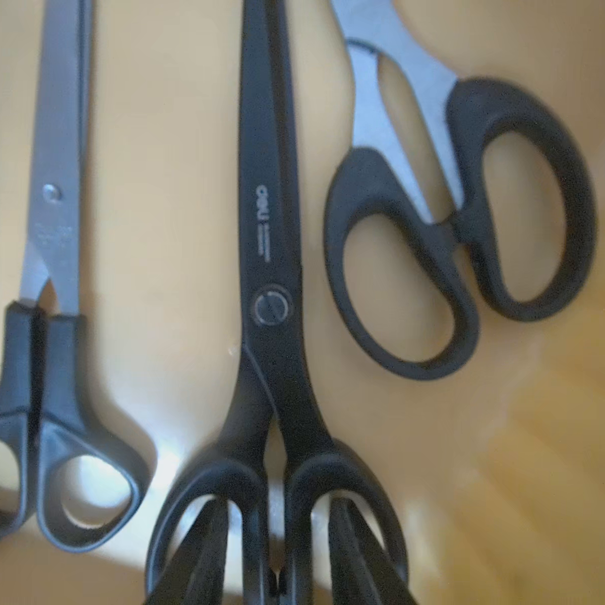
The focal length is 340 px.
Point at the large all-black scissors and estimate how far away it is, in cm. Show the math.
Position in the image: (472, 110)
Opposite edges: (330, 187), (593, 195)
Size in pixels = sqrt((593 - 330)^2 + (195 - 187)^2) = 263 px
Real size: about 5.9 cm
Distance = focal length * real size / size in pixels = 340 * 5.9 / 263 = 7.6 cm
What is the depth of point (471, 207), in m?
0.075
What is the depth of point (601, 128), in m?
0.080
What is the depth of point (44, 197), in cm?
8.0
